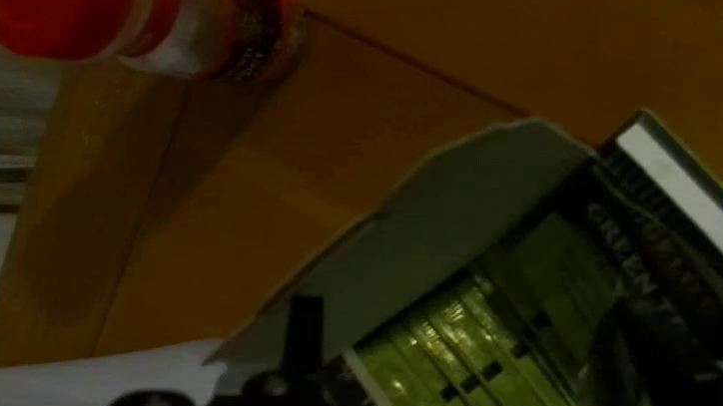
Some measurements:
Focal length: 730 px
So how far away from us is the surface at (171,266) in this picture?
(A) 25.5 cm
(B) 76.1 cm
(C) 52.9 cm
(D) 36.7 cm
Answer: D
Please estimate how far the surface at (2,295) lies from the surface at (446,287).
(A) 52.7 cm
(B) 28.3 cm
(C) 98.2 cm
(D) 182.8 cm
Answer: B
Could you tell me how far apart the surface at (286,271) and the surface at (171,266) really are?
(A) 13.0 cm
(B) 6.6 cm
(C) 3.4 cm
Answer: B
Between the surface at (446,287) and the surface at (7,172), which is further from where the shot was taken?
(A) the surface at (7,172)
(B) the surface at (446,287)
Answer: A
